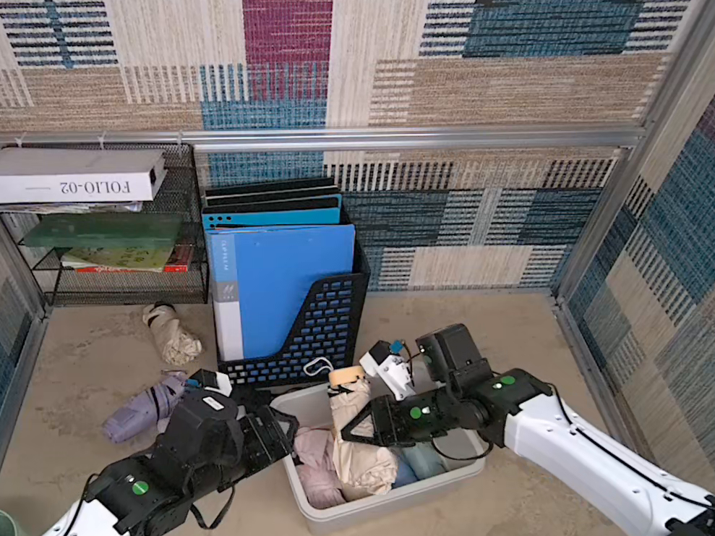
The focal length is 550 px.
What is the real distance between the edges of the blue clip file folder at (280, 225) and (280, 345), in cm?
21.7
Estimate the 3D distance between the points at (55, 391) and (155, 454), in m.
0.602
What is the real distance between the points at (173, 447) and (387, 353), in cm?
34.6
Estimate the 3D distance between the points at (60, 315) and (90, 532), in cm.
85.2
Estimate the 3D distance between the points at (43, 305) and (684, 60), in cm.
127.1
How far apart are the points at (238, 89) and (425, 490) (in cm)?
70.2
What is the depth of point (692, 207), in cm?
88.0
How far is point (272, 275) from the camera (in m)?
0.928
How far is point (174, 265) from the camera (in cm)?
101.2
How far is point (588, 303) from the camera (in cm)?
119.1
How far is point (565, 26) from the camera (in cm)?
83.9
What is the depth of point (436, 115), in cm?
95.4
